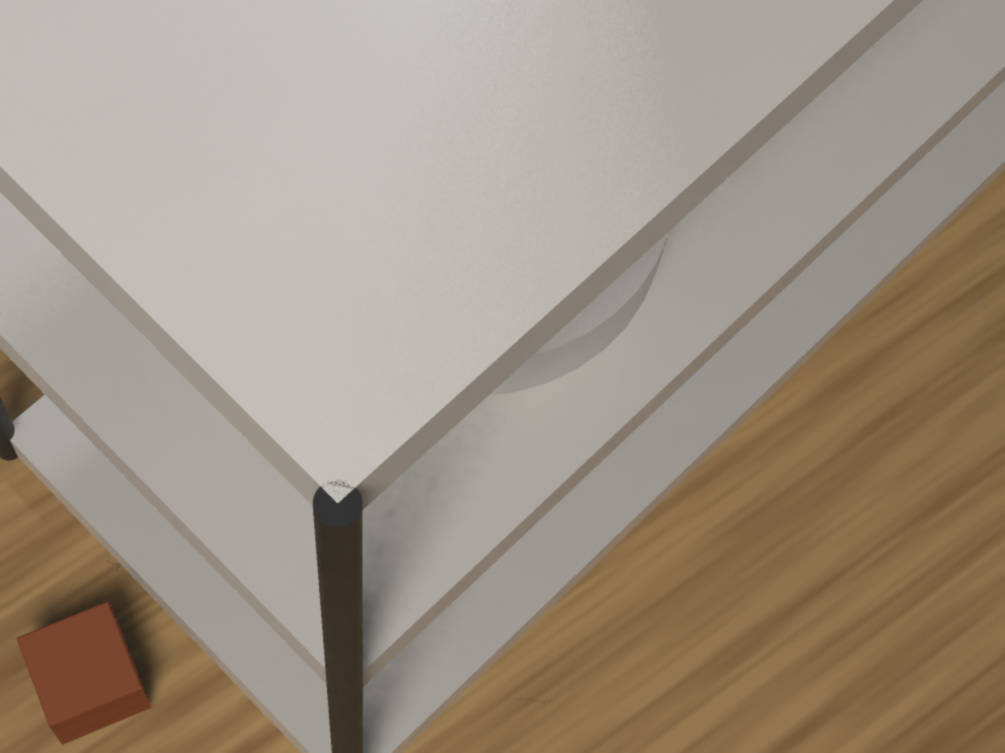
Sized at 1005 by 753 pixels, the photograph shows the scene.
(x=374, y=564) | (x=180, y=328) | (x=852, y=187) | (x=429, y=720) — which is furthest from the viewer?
(x=429, y=720)

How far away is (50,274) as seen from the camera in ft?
1.732

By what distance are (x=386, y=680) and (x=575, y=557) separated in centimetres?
7.3

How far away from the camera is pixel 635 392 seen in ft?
1.726

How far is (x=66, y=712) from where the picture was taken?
0.621 meters

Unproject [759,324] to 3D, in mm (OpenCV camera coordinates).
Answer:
(88, -18, 697)

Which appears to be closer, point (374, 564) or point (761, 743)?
point (374, 564)

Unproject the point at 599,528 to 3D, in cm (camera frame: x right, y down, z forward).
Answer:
(3.2, 5.0, 66.6)

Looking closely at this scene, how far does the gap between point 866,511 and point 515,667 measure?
0.432 feet

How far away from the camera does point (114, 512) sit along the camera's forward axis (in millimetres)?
658

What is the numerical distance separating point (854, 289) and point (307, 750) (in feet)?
0.799

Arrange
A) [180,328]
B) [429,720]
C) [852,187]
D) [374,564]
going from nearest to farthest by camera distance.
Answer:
[180,328] → [374,564] → [852,187] → [429,720]

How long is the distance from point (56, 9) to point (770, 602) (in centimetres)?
36.9

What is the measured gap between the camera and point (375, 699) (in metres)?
0.641

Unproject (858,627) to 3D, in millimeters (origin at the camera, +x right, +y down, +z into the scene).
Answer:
(118, 84, 678)

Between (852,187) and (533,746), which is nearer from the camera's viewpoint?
(852,187)

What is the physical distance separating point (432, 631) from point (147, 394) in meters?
0.168

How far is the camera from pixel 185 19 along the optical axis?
1.278 feet

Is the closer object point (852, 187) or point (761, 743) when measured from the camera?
point (852, 187)

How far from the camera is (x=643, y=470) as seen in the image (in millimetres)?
675

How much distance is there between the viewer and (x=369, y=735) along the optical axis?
0.637 m

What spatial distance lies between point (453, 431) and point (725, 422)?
0.186m

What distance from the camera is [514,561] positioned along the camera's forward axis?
0.661 m
